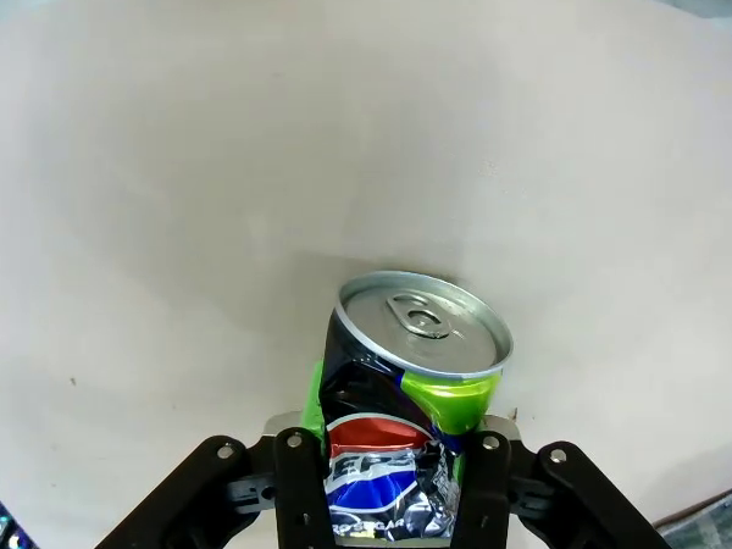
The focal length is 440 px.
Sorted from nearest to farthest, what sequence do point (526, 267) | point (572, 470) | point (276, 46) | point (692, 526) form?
point (572, 470) → point (276, 46) → point (526, 267) → point (692, 526)

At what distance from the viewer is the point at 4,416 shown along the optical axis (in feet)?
0.567

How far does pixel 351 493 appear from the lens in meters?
0.102

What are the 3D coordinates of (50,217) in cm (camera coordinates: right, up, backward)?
(-11.4, 2.1, -13.1)

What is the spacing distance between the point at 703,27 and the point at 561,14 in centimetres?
6.5

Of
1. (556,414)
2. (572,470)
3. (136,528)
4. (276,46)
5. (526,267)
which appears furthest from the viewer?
(556,414)

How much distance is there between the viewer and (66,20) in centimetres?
10.2

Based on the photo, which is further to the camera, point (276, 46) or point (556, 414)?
point (556, 414)

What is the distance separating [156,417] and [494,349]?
0.144m

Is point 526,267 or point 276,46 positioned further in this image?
point 526,267

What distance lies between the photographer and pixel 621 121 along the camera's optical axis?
0.127 m

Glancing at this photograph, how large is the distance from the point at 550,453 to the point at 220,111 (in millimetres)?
133

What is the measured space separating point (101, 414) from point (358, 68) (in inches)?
7.06

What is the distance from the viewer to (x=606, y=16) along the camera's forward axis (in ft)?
0.366

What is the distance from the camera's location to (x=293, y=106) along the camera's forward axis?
122 millimetres

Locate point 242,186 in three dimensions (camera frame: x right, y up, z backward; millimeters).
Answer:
(-38, 28, -132)

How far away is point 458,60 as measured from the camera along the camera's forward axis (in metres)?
0.119

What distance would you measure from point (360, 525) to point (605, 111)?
14.5 cm

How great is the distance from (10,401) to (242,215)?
16.9 cm

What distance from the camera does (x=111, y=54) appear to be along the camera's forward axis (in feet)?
0.361

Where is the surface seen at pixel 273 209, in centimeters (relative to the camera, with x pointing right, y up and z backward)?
(-2.9, 2.1, -13.6)

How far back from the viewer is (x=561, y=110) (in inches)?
4.95

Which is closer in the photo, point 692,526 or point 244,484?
point 244,484
